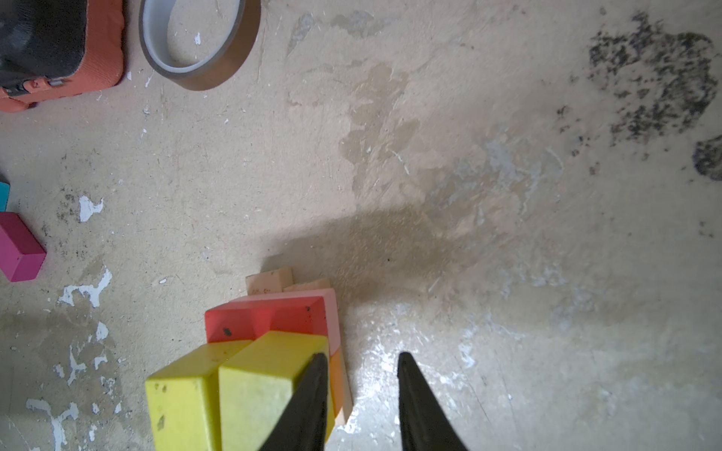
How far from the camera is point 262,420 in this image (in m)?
0.084

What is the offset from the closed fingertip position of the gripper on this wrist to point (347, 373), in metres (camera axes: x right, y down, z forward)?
(-0.007, 0.034, 0.060)

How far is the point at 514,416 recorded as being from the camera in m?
0.131

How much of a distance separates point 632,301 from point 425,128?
127 millimetres

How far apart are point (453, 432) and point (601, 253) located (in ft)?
0.386

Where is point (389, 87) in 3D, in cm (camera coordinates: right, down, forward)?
(1.8, -7.6, 15.1)

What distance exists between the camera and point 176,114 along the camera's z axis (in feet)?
0.635

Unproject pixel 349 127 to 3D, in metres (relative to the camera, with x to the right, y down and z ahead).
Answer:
(-0.007, -0.056, 0.157)

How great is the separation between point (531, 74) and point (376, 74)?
83 mm

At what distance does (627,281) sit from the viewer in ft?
0.393

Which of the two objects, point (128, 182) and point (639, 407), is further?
point (128, 182)

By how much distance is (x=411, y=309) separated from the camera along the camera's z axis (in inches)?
5.72

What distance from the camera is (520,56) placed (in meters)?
0.133

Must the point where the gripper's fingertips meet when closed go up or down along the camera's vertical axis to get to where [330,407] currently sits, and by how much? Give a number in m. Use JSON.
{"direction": "down", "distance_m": 0.029}

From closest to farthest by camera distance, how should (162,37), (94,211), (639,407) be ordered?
(639,407), (162,37), (94,211)

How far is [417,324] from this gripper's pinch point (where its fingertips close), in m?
0.060

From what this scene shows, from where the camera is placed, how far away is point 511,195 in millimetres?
133

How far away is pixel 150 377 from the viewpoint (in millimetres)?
99

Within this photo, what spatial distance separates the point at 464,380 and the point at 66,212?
0.339 m

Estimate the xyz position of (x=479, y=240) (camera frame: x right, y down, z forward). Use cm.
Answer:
(6.4, 0.8, 13.7)

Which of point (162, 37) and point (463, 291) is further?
point (162, 37)

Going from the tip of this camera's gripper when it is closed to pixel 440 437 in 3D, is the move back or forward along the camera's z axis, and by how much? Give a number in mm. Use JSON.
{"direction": "back", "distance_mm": 36}

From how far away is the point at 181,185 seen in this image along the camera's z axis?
0.190m

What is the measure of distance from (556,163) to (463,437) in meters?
0.144

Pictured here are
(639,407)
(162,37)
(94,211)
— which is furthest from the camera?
(94,211)

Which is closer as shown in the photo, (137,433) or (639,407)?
(639,407)

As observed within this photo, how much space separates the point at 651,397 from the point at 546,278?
64mm
